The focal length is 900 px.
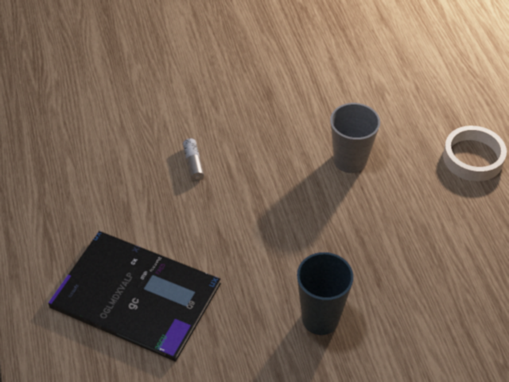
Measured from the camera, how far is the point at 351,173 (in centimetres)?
136.4

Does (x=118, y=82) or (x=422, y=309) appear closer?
(x=422, y=309)

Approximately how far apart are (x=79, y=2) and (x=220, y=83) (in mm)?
332

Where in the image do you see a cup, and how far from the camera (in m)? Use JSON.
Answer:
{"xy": [353, 126], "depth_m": 1.361}

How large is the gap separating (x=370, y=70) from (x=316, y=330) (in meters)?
0.52

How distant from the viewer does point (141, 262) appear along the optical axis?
49.16 inches

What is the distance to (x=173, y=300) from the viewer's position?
47.63 inches

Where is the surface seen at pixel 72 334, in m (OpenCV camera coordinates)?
(-0.241, 0.191, 1.192)

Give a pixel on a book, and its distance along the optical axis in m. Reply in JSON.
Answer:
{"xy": [136, 294], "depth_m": 1.215}

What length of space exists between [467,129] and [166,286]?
52.8 cm

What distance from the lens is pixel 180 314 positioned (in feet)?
3.92

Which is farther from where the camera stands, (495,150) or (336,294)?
(495,150)

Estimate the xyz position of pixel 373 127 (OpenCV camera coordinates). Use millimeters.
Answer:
(177, -94, 1334)

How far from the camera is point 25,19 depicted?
1.59 m

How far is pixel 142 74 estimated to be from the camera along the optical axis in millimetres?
1499

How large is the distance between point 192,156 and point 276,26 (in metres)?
0.34

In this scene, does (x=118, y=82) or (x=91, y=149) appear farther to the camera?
(x=118, y=82)

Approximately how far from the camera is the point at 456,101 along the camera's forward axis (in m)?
1.46

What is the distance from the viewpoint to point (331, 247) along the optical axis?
1.28m
